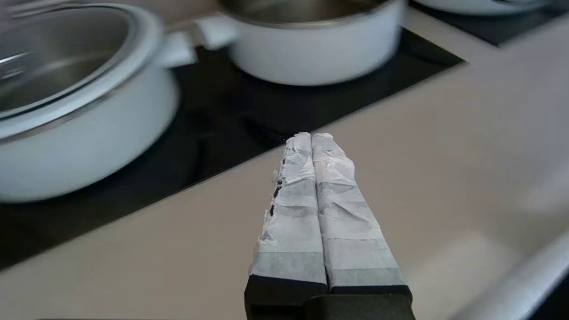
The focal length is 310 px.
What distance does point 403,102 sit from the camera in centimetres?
47.3

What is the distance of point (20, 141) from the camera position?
324mm

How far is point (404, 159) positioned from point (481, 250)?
0.450 ft

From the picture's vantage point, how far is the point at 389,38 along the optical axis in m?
0.500

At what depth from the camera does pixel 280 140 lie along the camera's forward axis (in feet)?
1.445

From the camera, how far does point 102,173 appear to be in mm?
403

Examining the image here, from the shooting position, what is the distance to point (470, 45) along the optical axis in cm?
56.1

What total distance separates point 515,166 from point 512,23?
38.2 cm

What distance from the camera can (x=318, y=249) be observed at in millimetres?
79

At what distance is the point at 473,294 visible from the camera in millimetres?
292

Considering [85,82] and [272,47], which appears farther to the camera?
[272,47]

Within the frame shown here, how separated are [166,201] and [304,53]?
285 mm

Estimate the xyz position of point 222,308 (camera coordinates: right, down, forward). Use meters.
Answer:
(-0.061, 0.147, 0.300)

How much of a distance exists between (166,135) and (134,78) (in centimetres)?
10.3

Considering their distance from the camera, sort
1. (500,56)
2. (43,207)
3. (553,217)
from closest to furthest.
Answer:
(553,217) → (43,207) → (500,56)

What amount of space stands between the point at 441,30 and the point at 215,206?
55.0 cm

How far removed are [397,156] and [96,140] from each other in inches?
15.05

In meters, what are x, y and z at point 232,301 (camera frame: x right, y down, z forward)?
(-0.052, 0.141, 0.304)

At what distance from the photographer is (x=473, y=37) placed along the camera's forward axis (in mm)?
576

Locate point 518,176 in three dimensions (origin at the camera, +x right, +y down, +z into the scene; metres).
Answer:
(0.288, 0.020, 0.373)

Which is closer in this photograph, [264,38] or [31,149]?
[31,149]

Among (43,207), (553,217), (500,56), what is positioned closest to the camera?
(553,217)

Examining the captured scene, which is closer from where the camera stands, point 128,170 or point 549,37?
point 128,170
